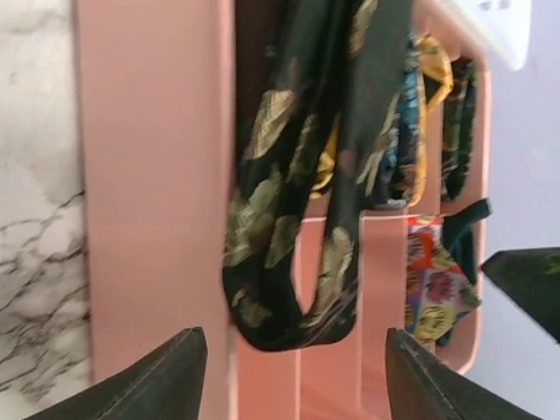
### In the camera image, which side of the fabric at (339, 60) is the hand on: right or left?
left

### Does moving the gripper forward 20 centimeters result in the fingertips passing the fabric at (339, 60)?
yes

